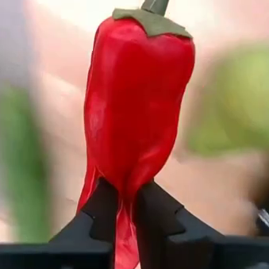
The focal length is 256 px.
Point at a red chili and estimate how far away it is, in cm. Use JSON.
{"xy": [139, 103], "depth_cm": 8.4}
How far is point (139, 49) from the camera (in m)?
0.077
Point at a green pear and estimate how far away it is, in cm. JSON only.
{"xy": [258, 100], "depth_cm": 16.1}
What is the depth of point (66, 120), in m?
0.232
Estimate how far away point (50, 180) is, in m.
0.239
